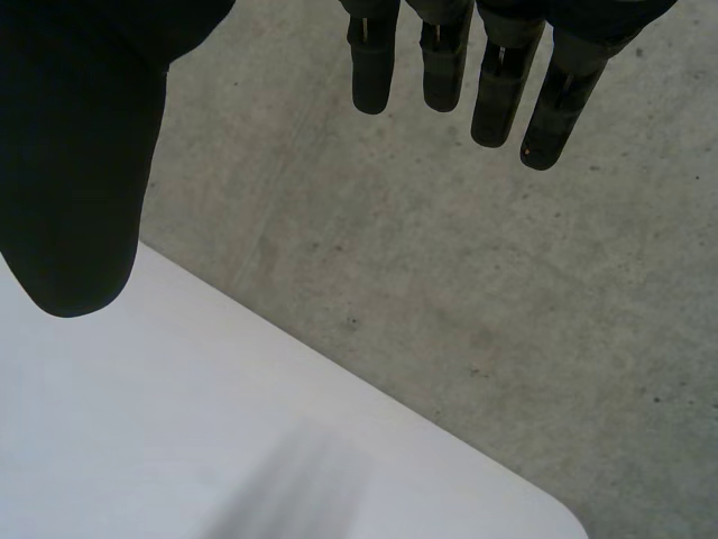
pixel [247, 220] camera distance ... 73 centimetres
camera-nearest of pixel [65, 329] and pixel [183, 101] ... Pixel [65, 329]
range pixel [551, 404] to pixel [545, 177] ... 33 centimetres
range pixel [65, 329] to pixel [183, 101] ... 43 centimetres
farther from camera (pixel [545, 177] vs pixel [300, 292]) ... Pixel [300, 292]
